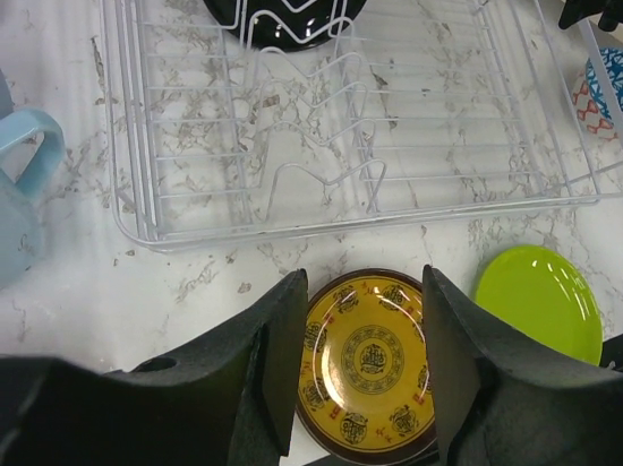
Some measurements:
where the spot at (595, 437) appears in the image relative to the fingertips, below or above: below
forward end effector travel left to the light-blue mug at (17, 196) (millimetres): 85
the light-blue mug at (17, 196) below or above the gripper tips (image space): above
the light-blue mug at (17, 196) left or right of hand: left
